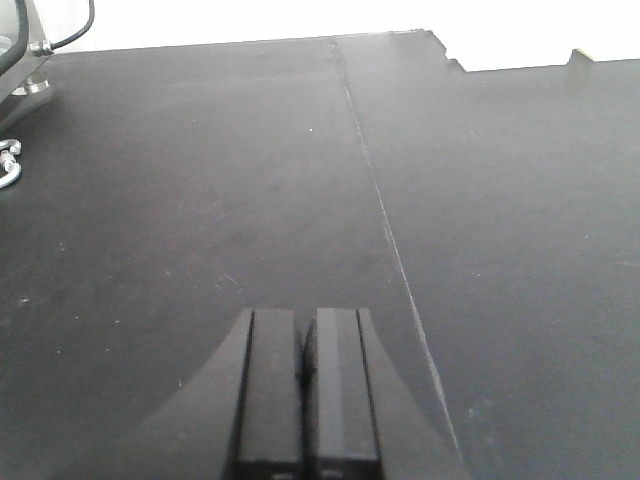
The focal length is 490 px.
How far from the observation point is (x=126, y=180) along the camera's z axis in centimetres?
44.9

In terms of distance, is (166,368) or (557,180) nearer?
(166,368)

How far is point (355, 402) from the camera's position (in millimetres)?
85

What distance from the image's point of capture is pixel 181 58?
0.726 m

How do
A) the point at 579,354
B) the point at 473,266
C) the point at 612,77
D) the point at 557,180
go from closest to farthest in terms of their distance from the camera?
the point at 579,354, the point at 473,266, the point at 557,180, the point at 612,77

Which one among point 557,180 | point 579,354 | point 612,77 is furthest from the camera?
point 612,77

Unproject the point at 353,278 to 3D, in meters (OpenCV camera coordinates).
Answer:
(0.030, 0.040, 0.328)

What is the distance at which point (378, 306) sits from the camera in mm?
306

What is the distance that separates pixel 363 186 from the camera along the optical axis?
41.9 cm

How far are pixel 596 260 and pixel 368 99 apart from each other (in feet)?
1.041

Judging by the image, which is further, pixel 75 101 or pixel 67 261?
pixel 75 101

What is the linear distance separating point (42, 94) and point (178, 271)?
430mm

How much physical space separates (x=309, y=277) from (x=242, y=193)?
0.124 metres

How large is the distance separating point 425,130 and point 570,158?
5.21 inches

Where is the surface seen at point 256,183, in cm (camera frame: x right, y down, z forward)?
(-4.6, -3.1, 43.5)

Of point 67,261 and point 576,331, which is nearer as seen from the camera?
point 576,331

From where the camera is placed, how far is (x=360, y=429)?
0.258 feet

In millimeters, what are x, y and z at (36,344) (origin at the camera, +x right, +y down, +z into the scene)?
(-161, 75, 295)

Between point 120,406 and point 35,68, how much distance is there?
0.557 m

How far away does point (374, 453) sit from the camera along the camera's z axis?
2.88 inches

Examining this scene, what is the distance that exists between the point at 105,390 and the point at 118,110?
40.1 cm

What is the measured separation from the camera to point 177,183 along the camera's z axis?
1.450 feet

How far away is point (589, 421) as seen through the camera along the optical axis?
23.9 centimetres
